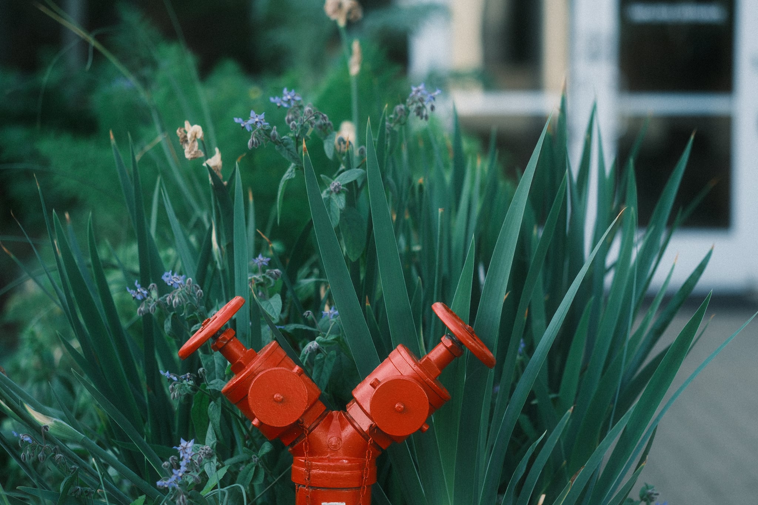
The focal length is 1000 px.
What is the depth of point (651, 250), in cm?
182.4
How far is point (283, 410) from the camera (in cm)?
146.2
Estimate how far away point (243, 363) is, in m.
1.498
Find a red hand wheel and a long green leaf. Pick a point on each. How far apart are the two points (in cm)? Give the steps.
Red hand wheel: pixel (211, 326), depth ~ 143.2 cm
Long green leaf: pixel (389, 255), depth ~ 149.7 cm
Difference across the image ~ 27.5 cm
Depth difference = 149.7 - 143.2 = 6.5 cm
Straight-line distance = sqrt(difference across the image**2 + depth difference**2) = sqrt(27.5**2 + 6.5**2) = 28.3 cm
